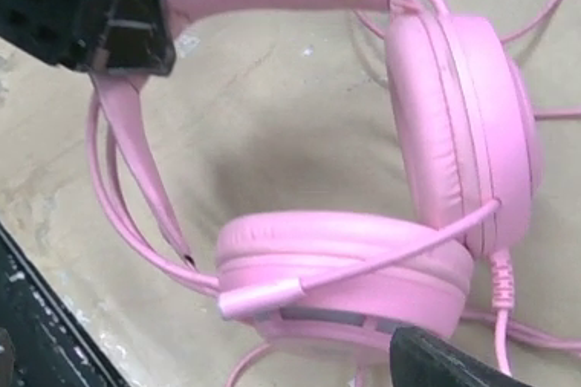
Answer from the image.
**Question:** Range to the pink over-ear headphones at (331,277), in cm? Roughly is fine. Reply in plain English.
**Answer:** The z-distance from the camera to the pink over-ear headphones at (331,277) is 24 centimetres.

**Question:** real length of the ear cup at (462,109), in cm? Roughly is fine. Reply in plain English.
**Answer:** Physically, the ear cup at (462,109) is about 9 centimetres in length.

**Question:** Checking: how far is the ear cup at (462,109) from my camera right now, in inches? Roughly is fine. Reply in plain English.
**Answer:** From the viewpoint of this photo, the ear cup at (462,109) is 9 inches away.

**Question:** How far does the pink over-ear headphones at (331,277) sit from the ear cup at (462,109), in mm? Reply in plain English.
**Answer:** Going straight from the ear cup at (462,109) to the pink over-ear headphones at (331,277) covers 77 millimetres.

